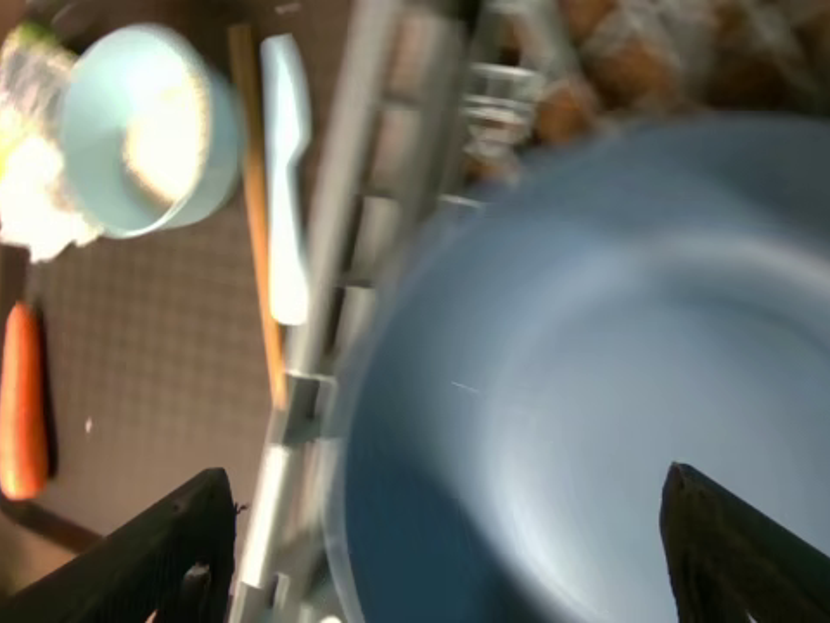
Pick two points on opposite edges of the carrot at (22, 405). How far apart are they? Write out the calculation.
True size: about 14.4 cm
Edges: (22, 303), (22, 499)
Size in the image = 499 - 303 = 196 px
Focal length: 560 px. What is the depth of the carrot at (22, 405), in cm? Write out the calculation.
Depth = focal length * true size / size in the image = 560 * 14.4 / 196 = 41.1 cm
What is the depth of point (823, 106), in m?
0.233
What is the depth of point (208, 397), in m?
0.366
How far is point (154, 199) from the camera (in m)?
0.362
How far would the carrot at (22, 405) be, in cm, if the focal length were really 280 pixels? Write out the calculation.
Depth = focal length * true size / size in the image = 280 * 14.4 / 196 = 20.6 cm
